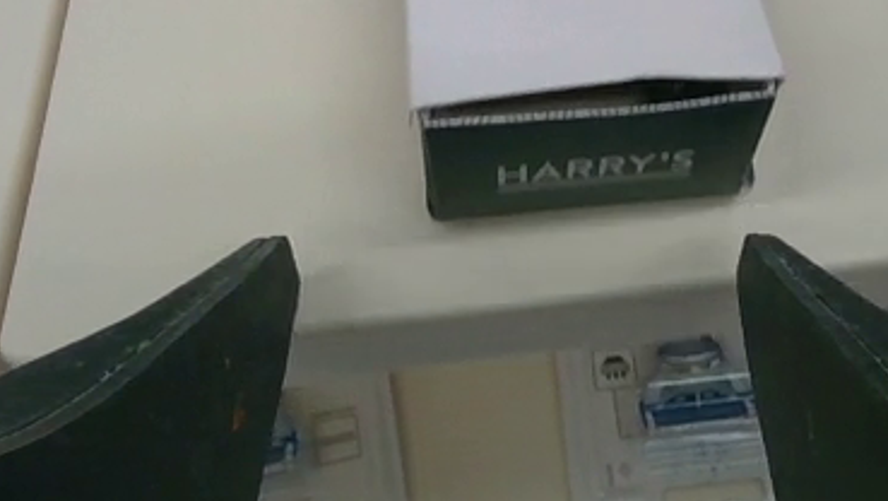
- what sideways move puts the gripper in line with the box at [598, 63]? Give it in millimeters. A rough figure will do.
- Right by 13 mm
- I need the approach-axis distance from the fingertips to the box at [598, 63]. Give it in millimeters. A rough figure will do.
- 16 mm
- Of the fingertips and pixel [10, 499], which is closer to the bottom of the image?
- Pixel [10, 499]
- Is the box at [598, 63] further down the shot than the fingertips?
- No
